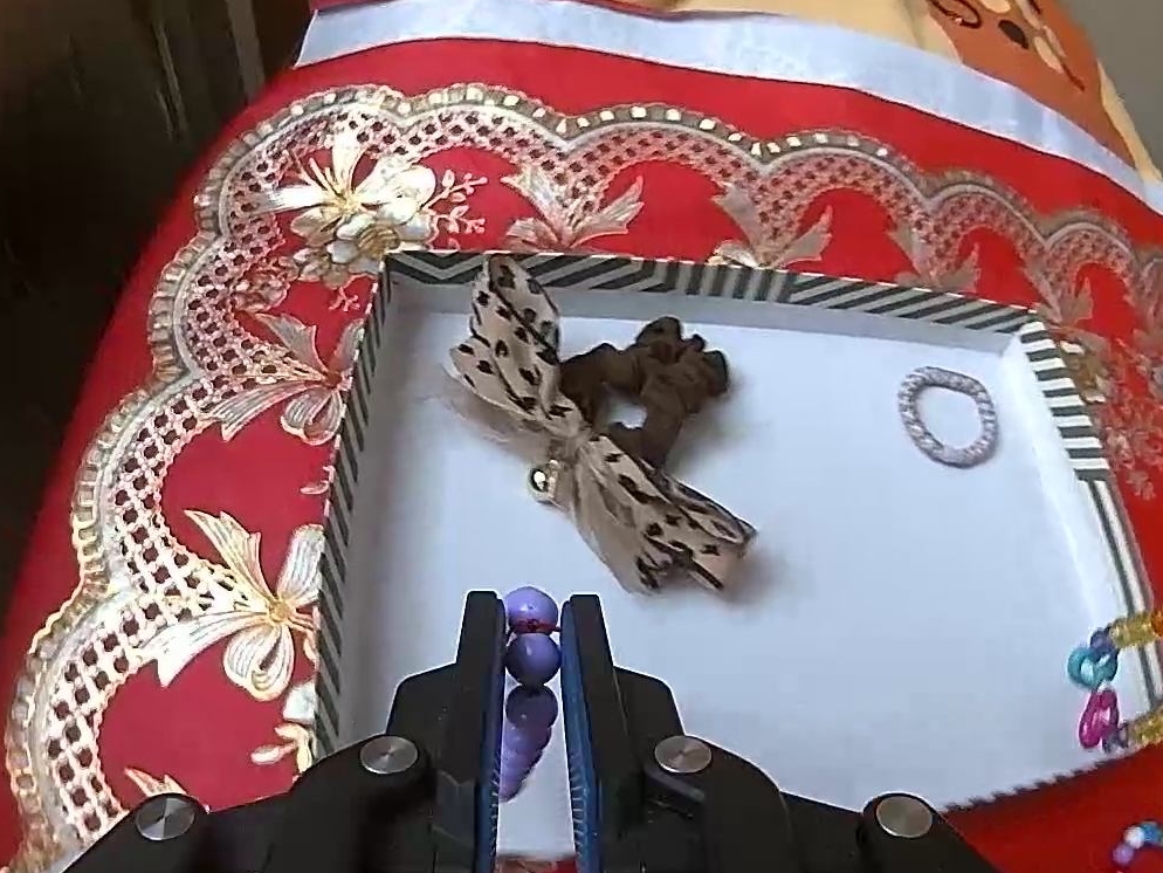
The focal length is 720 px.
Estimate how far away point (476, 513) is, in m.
0.266
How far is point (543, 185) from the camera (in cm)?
35.4
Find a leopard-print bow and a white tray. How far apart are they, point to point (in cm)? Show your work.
Leopard-print bow: pixel (649, 523), depth ≈ 24.9 cm
White tray: pixel (889, 640), depth ≈ 24.7 cm
Difference across the image ≈ 10.8 cm
Depth difference = 24.9 − 24.7 = 0.2 cm
Total distance = √(difference across the image² + depth difference²) = √(10.8² + 0.2²) = 10.8 cm
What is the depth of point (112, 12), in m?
0.402
